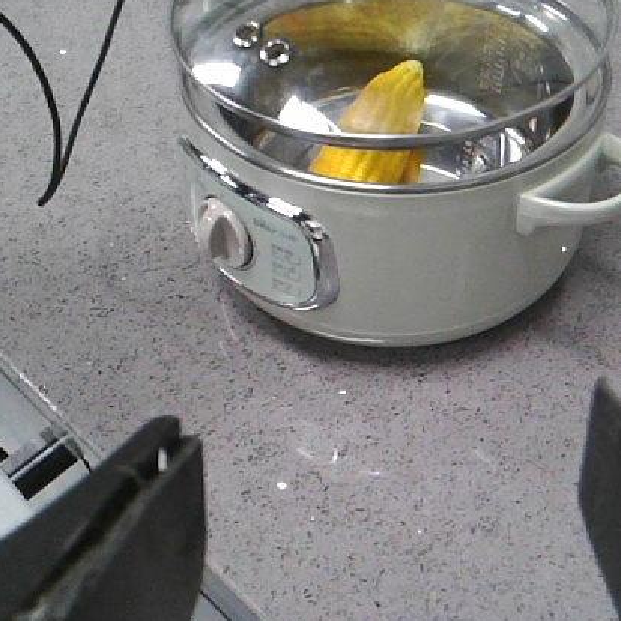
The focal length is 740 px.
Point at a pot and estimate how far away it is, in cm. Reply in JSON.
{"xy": [507, 18], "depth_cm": 47.1}
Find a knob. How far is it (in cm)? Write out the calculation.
Position in the image: (223, 239)
Edges: (198, 212), (247, 261)
Apparent size = √((247 − 198)² + (261 − 212)²) = 69 px
True size ≈ 3.8 cm
Distance from the camera = focal length × true size ÷ apparent size = 740 × 3.8 ÷ 69 = 40.8 cm
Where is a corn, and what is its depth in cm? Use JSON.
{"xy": [387, 106], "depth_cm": 45.6}
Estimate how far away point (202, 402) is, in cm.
41.3
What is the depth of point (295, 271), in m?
0.369
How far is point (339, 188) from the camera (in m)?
0.336
